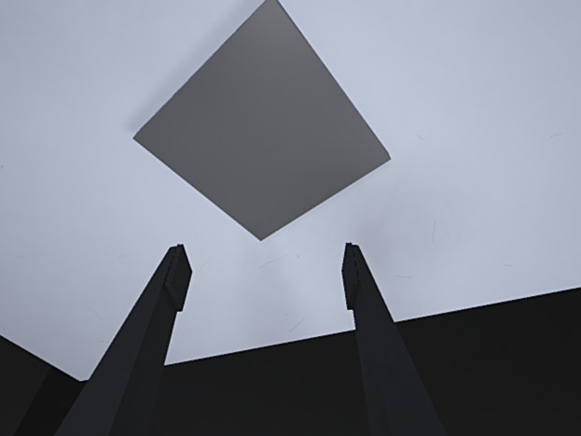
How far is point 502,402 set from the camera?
1.990m

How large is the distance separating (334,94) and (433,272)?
168 mm

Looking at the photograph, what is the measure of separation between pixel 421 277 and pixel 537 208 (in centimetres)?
9.2

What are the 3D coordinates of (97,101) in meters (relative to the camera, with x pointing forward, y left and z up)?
(0.173, 0.100, 0.060)

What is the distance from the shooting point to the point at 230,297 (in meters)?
0.281

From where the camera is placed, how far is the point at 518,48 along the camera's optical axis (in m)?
0.157

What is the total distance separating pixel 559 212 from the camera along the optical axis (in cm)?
22.2

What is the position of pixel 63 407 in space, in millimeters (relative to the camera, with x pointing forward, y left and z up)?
(1137, 772, -645)

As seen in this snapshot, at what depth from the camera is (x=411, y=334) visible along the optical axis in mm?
1494

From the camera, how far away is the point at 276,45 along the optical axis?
0.488 ft

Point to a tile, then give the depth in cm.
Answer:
[264, 127], 17.4 cm

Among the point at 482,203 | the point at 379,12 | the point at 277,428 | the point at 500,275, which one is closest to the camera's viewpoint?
the point at 379,12

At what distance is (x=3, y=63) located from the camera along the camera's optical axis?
161 mm

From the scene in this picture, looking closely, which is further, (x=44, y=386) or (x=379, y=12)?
(x=44, y=386)

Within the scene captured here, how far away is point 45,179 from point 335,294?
22.0 cm

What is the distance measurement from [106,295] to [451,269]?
11.04 inches

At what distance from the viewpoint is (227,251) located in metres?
0.245

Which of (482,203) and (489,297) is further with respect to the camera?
(489,297)
